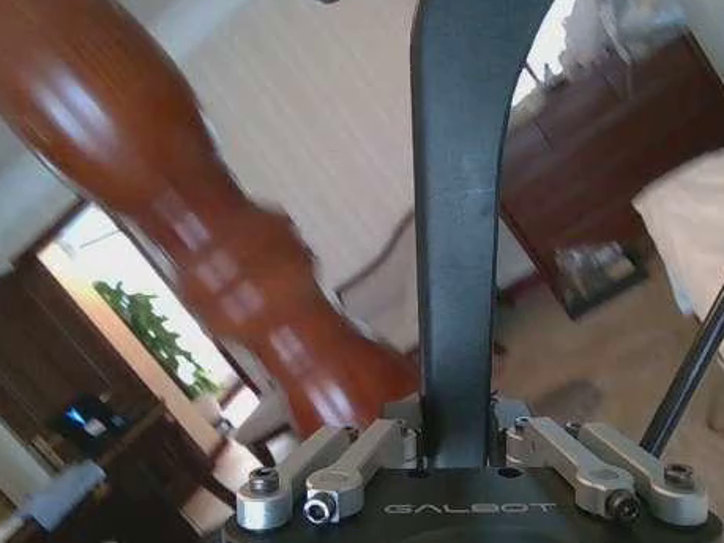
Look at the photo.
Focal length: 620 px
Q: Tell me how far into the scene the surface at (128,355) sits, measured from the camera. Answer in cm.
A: It's 482.1 cm away.
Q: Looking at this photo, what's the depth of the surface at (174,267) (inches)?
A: Estimated at 12.1 in.
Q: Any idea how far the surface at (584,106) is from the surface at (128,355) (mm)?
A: The distance is about 3705 mm.
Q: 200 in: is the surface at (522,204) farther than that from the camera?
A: No.
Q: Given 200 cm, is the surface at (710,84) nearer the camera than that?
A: No.
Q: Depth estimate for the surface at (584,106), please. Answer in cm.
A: 276.6 cm or so.
